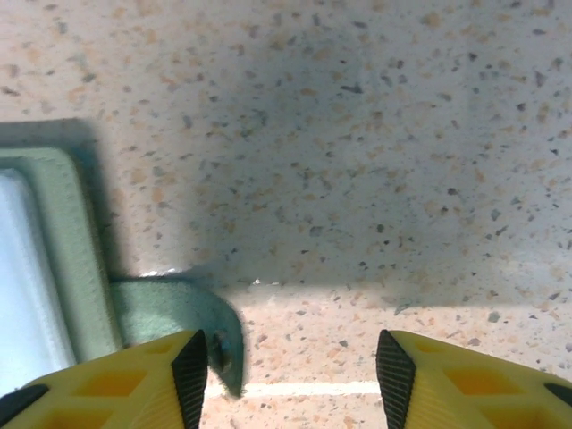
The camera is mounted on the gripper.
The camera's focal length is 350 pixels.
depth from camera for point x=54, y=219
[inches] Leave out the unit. 3.6
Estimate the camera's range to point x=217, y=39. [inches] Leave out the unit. 3.2
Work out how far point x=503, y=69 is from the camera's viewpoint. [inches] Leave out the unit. 3.3
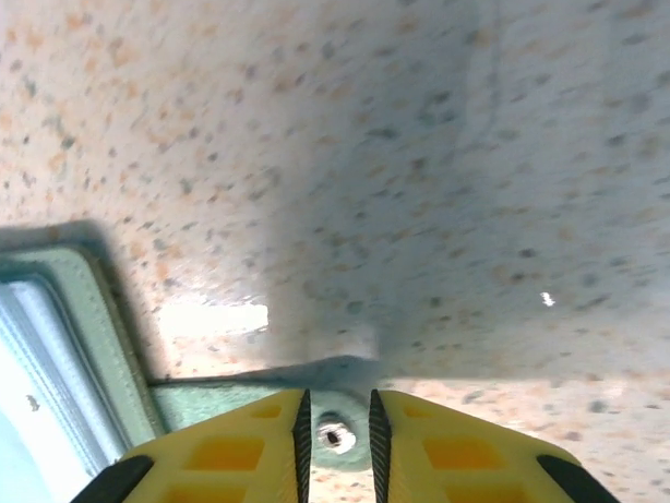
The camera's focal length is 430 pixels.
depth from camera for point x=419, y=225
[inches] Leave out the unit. 3.4
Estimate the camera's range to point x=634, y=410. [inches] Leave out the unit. 3.9
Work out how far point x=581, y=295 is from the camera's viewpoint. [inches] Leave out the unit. 3.5
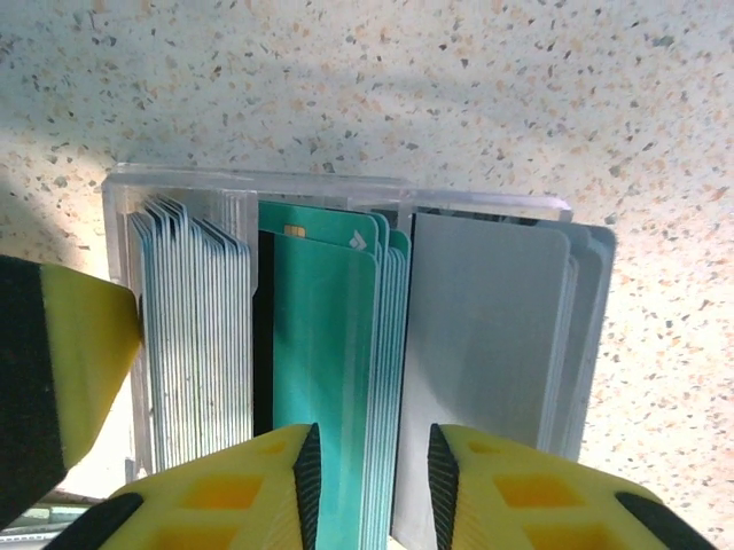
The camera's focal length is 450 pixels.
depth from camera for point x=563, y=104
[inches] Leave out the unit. 5.9
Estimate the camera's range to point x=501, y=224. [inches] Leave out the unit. 3.4
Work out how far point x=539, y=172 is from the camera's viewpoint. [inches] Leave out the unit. 6.1
